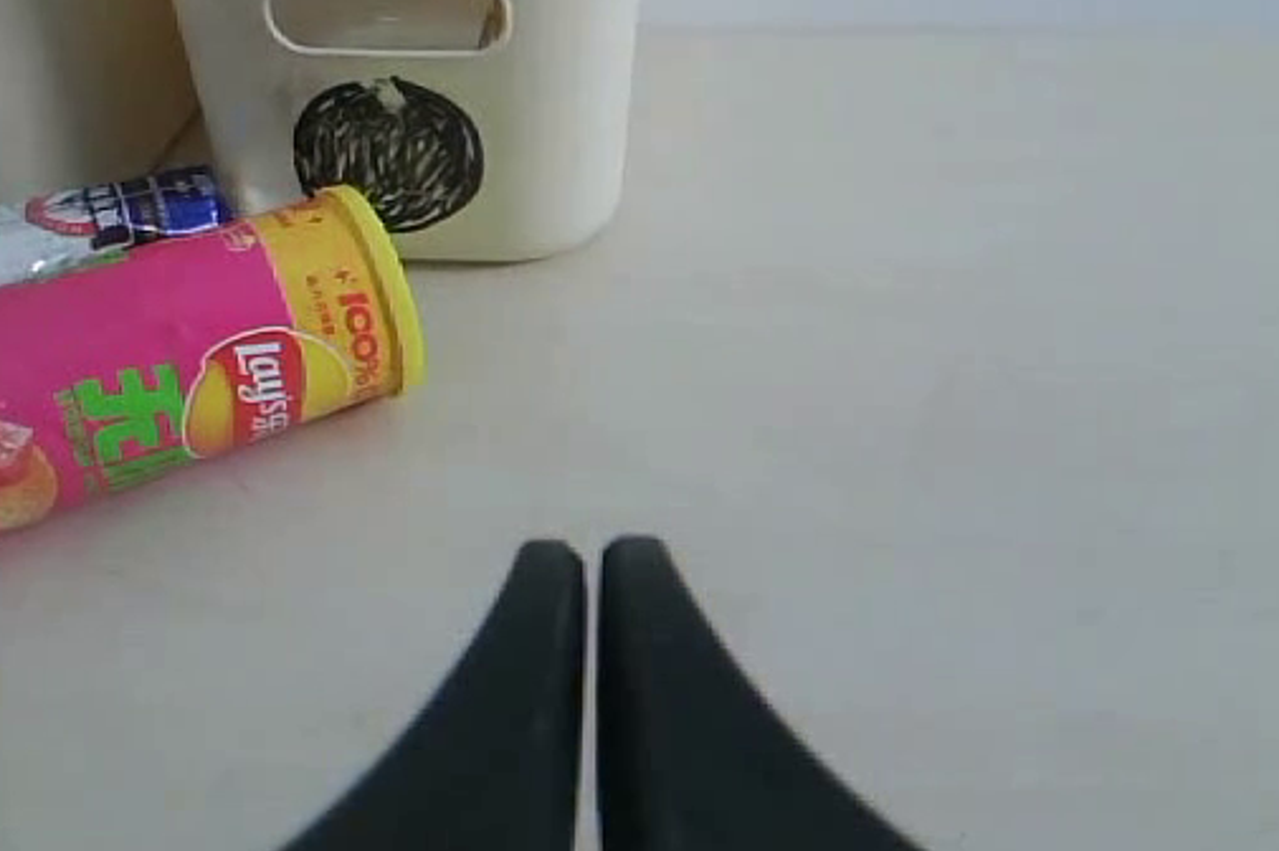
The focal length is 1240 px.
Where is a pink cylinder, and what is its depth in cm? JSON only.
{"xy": [77, 409], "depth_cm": 34.6}
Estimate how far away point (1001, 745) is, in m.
0.312
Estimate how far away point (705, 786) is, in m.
0.076
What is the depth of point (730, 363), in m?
0.440
